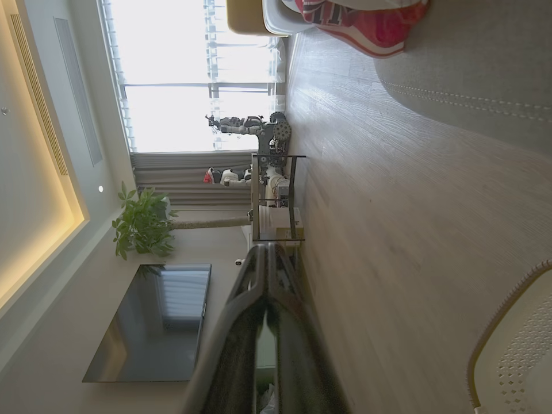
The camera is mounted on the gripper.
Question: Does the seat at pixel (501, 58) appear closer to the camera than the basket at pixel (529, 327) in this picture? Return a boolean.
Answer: true

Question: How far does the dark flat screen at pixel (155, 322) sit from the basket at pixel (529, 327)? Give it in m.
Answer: It's about 2.875 metres.

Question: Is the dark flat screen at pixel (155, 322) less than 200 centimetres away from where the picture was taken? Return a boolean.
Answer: false

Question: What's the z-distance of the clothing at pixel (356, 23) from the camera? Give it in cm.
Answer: 26.1 centimetres, roughly.

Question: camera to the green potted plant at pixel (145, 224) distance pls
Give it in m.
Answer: Approximately 3.698 metres.

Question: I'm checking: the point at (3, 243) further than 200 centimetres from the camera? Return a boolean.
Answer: true

